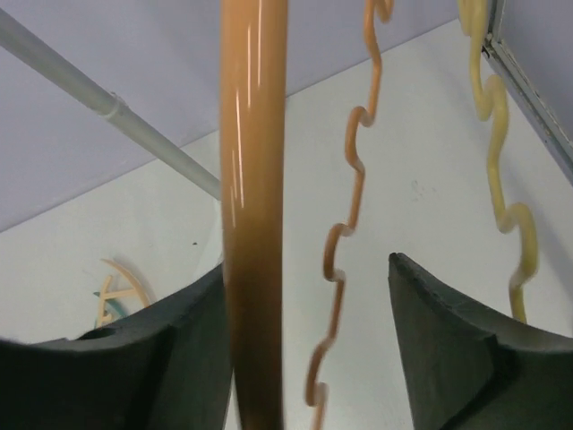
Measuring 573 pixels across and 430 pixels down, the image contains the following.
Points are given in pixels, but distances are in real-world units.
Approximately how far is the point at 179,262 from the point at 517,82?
56.1 cm

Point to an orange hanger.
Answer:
[252,179]

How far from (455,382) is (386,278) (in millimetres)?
425

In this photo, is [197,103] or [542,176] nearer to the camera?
[542,176]

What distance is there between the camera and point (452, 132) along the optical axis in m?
0.518

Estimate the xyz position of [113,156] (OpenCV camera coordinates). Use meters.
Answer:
(-0.283, -0.097, 0.662)

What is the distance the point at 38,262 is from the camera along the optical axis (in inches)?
27.70

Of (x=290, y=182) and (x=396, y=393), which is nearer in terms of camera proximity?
(x=396, y=393)

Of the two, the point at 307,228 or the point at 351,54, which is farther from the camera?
the point at 351,54

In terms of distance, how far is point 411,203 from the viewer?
50.5 centimetres

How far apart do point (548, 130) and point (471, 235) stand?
18.1cm

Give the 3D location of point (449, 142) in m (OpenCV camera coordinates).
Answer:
(0.225, -0.099, 0.514)

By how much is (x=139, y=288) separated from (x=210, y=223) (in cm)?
14.5

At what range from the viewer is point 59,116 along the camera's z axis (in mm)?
570

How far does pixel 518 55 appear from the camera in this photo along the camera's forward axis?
20.93 inches

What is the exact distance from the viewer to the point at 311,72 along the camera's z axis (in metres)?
0.607

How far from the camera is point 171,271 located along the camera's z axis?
601mm

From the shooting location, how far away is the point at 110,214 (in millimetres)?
684
